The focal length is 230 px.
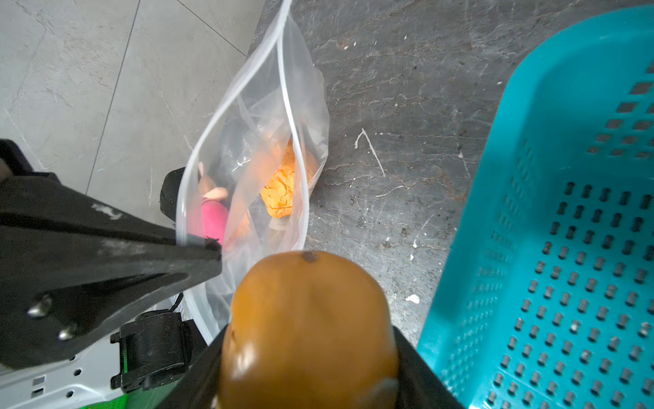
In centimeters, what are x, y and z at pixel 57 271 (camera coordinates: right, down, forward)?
(-8.9, 2.1, 7.9)

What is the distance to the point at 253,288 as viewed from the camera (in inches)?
2.90

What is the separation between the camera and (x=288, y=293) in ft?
0.230

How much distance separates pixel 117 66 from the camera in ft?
1.377

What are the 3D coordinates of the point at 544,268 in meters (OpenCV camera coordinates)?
(0.176, 0.045, 0.175)

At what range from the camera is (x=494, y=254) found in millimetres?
143

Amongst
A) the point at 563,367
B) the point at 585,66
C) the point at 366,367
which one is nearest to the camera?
the point at 366,367

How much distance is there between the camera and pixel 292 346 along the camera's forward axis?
0.062 m

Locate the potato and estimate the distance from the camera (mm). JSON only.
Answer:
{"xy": [307, 329], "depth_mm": 65}

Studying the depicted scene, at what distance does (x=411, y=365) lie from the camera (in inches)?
2.77

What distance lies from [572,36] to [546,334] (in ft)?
0.597

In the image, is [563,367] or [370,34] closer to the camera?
[563,367]

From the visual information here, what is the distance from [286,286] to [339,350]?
0.022 metres

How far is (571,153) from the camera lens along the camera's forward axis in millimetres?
167

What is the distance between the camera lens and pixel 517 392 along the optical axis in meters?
0.175

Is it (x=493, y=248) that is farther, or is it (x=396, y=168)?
(x=396, y=168)

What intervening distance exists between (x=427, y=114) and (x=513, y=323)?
19.4cm

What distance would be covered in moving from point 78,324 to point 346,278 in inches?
4.61
